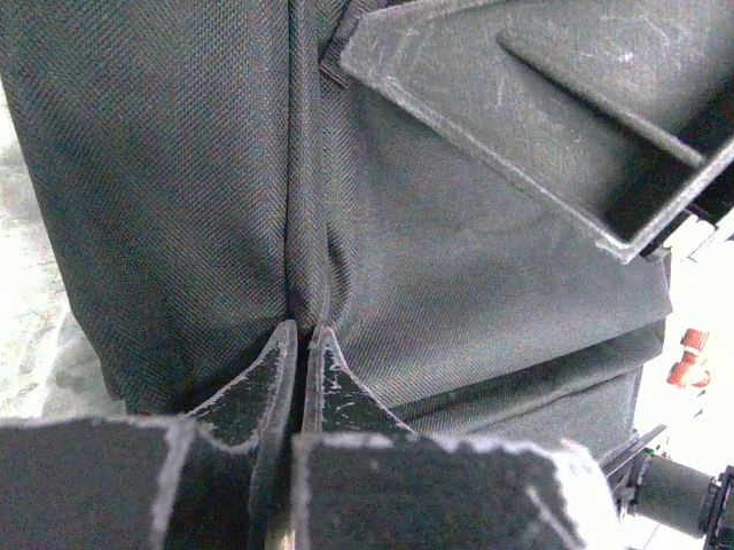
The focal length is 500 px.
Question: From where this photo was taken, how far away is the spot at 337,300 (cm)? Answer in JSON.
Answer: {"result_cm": 16.1}

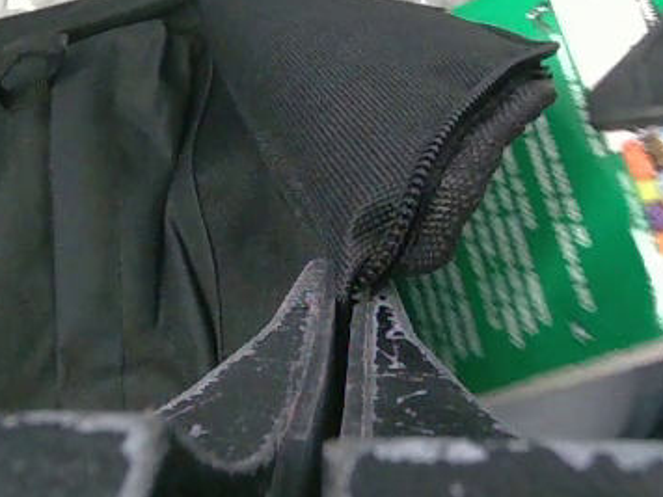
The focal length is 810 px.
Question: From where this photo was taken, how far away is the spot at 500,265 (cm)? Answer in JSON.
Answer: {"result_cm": 23.7}

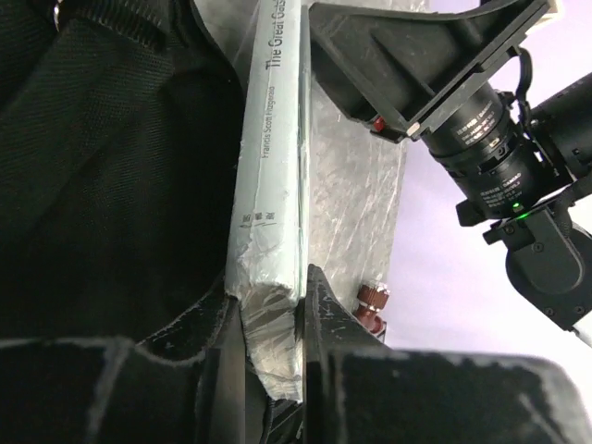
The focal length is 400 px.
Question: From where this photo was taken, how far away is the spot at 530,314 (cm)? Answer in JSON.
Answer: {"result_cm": 56.4}

